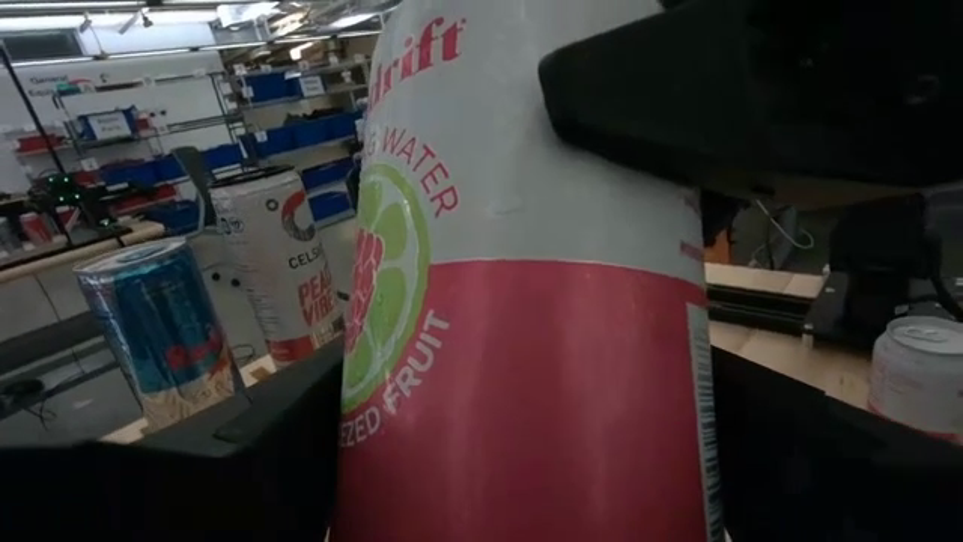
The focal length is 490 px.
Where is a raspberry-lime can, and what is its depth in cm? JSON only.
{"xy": [527, 389], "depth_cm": 6.5}
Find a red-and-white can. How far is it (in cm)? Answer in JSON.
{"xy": [918, 351], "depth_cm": 35.8}
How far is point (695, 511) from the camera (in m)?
0.068
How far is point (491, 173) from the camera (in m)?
0.073
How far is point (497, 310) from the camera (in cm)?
6.8
